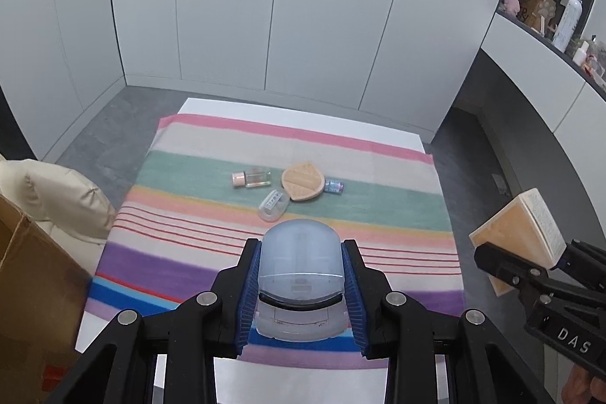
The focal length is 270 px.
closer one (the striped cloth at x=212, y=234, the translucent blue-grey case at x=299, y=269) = translucent blue-grey case
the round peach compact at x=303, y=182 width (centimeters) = 6.2
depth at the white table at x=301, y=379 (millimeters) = 253
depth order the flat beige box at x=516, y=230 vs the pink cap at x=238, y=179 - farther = pink cap
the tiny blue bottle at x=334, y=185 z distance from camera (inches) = 16.8
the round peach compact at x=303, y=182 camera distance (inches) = 16.3
